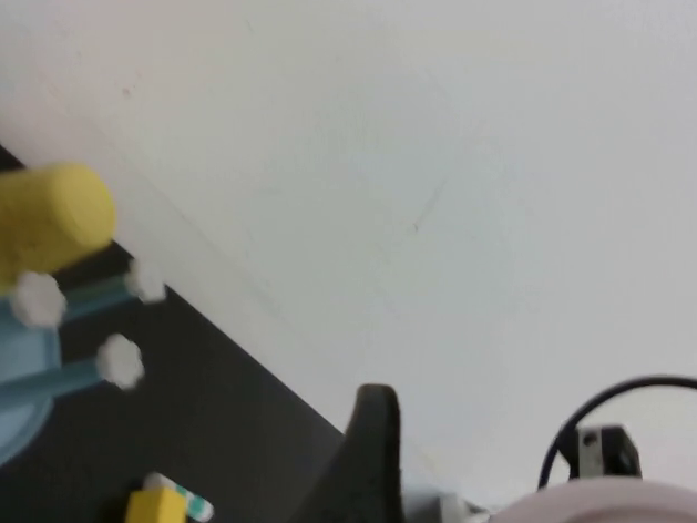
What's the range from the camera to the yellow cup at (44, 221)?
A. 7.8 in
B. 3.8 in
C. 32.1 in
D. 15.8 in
D
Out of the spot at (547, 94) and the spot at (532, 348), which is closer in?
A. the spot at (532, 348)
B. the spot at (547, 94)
B
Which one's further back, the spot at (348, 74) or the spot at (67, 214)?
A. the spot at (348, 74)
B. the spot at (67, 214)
A
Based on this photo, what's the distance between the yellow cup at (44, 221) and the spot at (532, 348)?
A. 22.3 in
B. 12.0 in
A
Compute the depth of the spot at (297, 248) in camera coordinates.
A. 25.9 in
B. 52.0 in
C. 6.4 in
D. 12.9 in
A
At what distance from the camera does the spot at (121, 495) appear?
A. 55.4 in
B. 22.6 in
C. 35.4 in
B
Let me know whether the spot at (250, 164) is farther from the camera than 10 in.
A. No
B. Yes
B
